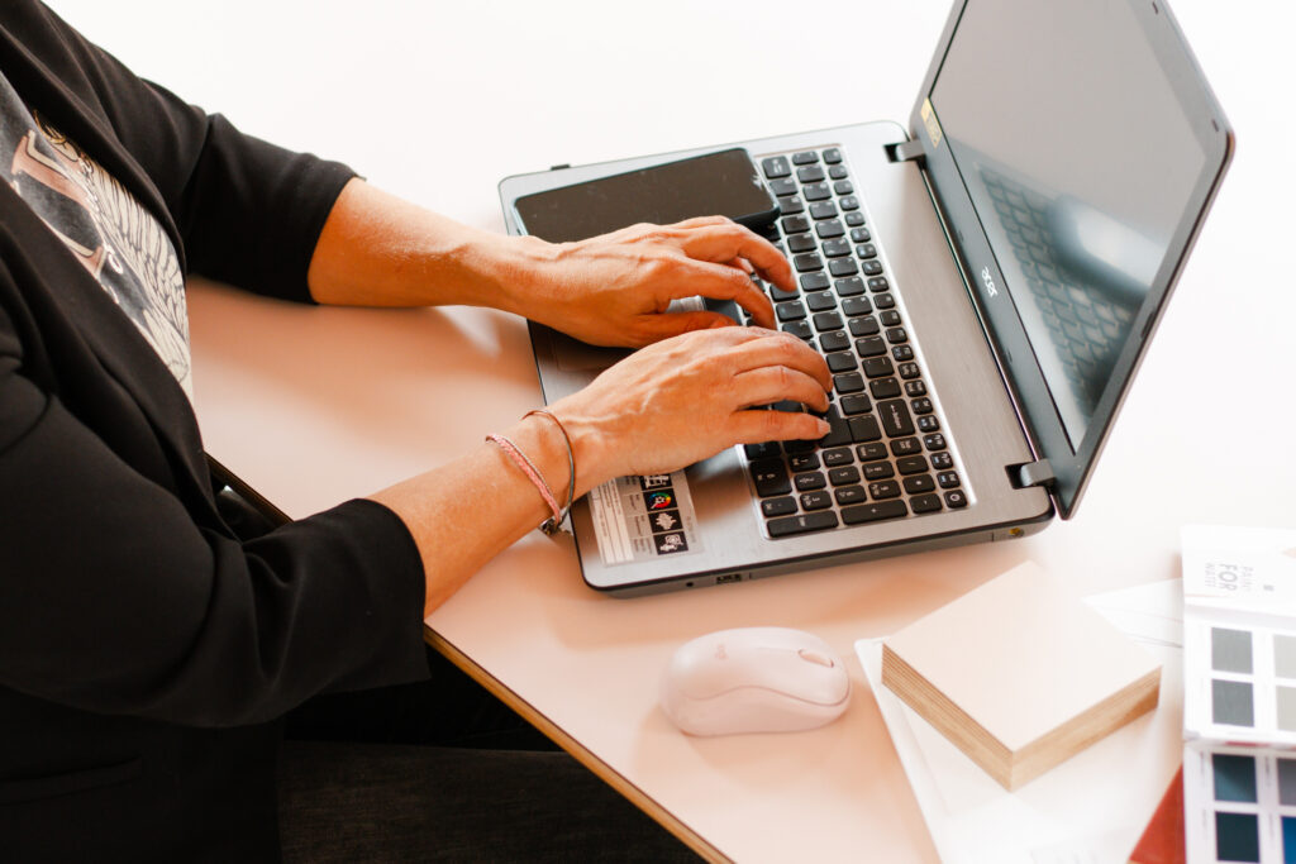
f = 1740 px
(1) How wide does the white computer mouse at (754, 683) measure?
Solution: 5.5 cm
(2) Work out how far the pink beaded bracelet at (530, 475) is from the camera's viewpoint.
Solution: 99.8 cm
(3) Longest visible extent of the white computer mouse at (754, 683)?
Solution: 9.9 cm
(4) I need the length of the beaded bracelet at (571, 475).
Solution: 6.9 cm
